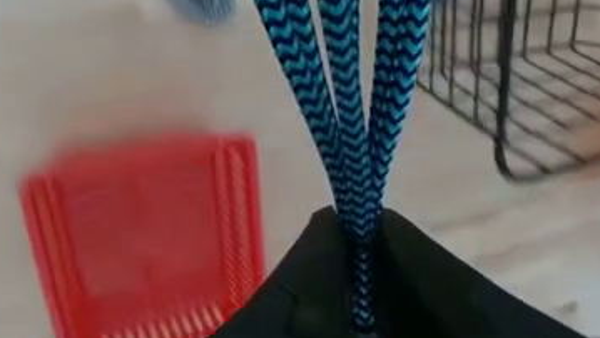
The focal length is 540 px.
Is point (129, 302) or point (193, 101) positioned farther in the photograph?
point (129, 302)

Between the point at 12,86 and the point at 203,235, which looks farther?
the point at 203,235

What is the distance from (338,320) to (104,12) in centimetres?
25.5

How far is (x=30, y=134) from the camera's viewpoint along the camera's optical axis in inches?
11.28

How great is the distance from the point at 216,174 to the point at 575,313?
432 mm

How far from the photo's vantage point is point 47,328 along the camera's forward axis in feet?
1.10

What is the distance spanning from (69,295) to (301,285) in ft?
0.92

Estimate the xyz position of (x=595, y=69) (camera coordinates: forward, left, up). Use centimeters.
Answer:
(44.1, -24.5, 8.2)

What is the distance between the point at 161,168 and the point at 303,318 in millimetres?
272

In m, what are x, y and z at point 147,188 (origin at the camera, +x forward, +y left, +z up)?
(0.325, 0.091, -0.011)

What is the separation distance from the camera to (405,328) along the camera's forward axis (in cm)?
7.8

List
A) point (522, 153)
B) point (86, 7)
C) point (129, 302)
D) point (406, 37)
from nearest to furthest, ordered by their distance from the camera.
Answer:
1. point (406, 37)
2. point (86, 7)
3. point (129, 302)
4. point (522, 153)

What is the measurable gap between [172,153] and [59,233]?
77mm

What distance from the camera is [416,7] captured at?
8.1 centimetres

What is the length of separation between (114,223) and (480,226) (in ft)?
0.96

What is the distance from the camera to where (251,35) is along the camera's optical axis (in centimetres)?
31.4

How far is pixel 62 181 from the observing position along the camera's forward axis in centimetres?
30.1

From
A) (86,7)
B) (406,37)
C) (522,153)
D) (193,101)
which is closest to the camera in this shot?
(406,37)

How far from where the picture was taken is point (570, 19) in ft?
1.34

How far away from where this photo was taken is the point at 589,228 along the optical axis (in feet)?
1.71

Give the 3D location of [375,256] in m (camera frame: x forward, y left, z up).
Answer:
(0.093, -0.013, -0.015)

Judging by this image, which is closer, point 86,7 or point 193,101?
point 86,7

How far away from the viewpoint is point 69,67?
0.922 ft
